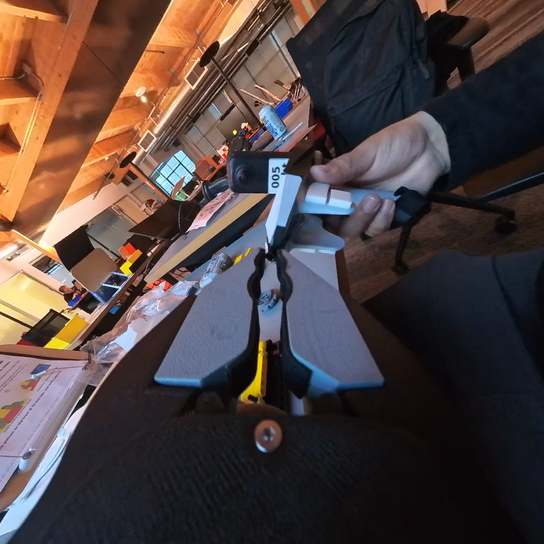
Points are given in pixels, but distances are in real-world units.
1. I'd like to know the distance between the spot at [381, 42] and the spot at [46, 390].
~50.1 inches
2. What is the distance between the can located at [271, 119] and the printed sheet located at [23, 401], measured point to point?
Somewhere around 43.1 inches.
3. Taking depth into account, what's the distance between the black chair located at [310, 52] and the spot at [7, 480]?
About 60.8 inches apart.
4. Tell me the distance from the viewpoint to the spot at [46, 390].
It's about 19.2 inches away.
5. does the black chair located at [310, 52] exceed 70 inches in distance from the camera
no
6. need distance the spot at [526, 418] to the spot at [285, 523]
About 9.6 inches, straight-line.
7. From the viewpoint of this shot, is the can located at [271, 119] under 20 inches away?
no
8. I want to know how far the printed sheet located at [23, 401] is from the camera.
It's 18.0 inches away.
